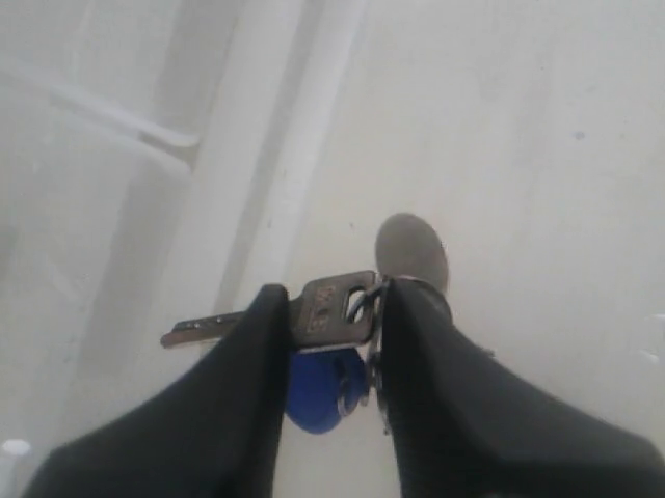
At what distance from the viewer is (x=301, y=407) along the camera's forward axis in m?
0.128

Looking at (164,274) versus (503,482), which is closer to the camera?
(503,482)

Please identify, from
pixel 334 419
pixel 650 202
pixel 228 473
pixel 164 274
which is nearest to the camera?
pixel 228 473

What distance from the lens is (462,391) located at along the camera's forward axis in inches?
2.93

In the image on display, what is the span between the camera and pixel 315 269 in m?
0.289

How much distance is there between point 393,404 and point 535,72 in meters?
0.221

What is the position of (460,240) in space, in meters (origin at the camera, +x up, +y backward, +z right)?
(-0.007, -0.266, 0.068)

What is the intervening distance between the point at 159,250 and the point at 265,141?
0.097 meters

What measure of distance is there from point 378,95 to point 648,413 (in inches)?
8.02

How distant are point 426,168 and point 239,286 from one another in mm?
128

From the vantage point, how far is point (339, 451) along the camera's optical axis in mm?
267

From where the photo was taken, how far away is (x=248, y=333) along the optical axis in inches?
3.97

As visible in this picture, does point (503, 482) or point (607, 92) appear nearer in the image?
point (503, 482)

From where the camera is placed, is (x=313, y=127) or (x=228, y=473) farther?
(x=313, y=127)

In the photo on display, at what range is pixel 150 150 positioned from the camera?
0.336 m

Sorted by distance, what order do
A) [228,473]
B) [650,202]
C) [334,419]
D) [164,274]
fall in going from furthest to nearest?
[164,274]
[650,202]
[334,419]
[228,473]

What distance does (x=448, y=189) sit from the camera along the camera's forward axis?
0.272 meters

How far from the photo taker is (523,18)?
0.271 m

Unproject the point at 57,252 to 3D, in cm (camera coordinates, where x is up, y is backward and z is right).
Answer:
(-1.8, -34.3, -18.1)

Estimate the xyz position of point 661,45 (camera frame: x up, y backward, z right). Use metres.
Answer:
(0.087, -0.248, 0.159)

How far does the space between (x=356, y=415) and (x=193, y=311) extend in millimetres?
115

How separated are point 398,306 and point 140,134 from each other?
27.9 cm

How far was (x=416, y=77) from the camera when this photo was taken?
28.6 cm
